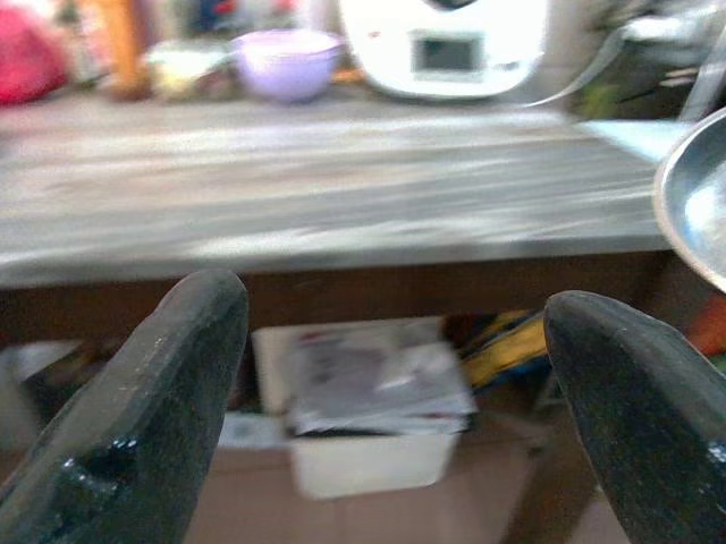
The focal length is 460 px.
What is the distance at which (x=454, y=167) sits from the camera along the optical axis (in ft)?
1.512

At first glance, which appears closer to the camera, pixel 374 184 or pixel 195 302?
pixel 195 302

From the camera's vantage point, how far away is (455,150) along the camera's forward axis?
50.5cm

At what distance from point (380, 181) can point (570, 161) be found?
0.209 metres

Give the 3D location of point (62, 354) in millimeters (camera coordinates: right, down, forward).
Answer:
(-601, 167, 896)

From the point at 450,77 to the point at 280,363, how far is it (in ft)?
1.869

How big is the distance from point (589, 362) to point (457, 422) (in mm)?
755

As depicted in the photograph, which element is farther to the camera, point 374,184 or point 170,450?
point 374,184

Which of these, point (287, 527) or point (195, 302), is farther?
point (287, 527)

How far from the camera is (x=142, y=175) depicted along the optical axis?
42.7 centimetres

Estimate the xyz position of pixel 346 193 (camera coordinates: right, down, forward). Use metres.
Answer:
(-0.021, -0.066, 0.401)

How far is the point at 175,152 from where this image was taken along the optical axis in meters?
0.479

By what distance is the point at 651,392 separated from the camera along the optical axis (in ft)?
0.223

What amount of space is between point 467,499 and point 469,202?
72.9 centimetres

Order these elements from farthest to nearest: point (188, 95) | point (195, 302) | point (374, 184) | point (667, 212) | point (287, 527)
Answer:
point (287, 527) > point (188, 95) > point (374, 184) > point (667, 212) > point (195, 302)

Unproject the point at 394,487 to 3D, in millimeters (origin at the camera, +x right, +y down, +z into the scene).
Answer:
(47, 435, 913)

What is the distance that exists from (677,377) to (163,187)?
0.416 m

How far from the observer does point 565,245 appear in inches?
13.76

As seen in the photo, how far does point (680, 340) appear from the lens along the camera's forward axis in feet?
0.243

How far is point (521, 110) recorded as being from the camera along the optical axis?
0.652 m

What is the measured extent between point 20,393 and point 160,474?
1.076 meters

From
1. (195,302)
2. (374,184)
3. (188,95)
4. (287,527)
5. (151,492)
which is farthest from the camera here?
(287,527)

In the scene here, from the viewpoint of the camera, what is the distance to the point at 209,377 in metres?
0.077
